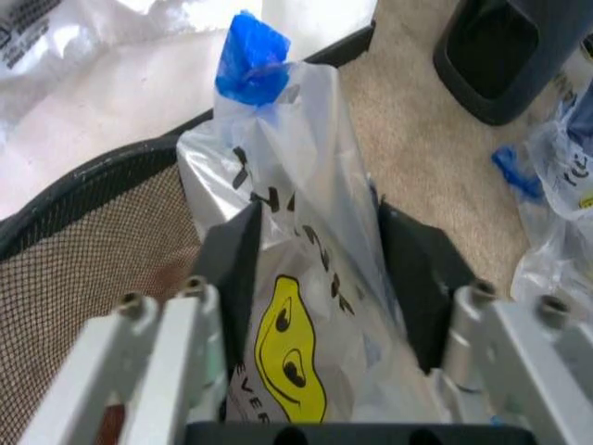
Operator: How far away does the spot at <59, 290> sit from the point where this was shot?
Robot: About 41.1 centimetres.
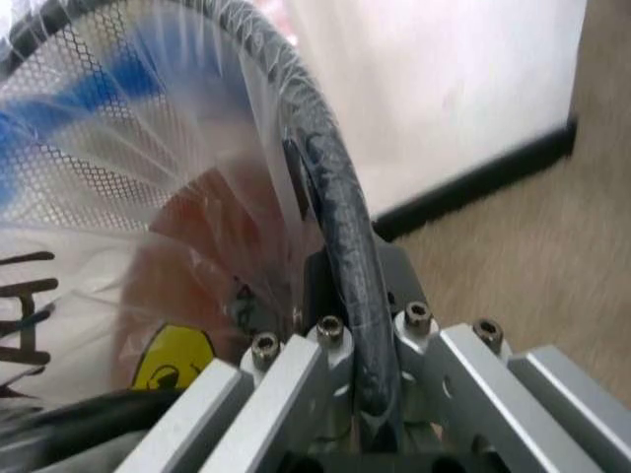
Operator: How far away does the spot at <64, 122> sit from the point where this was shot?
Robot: About 16.8 centimetres.
